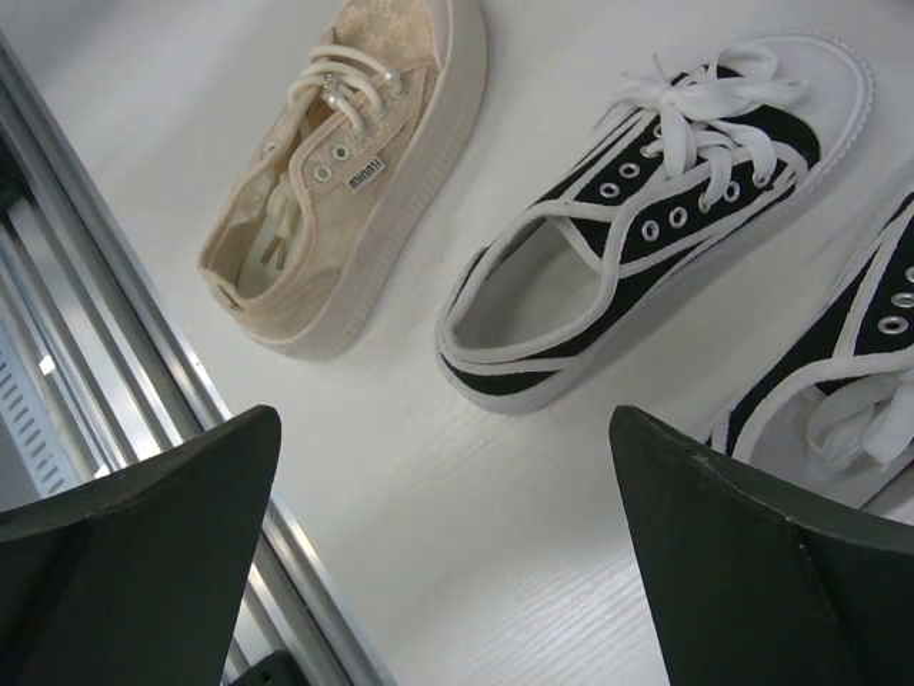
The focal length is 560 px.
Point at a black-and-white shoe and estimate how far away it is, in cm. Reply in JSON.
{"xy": [709, 153], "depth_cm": 24.0}
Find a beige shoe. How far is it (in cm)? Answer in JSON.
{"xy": [322, 213], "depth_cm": 28.7}
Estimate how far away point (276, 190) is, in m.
0.306
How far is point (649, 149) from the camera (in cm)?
25.4
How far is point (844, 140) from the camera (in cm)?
25.3
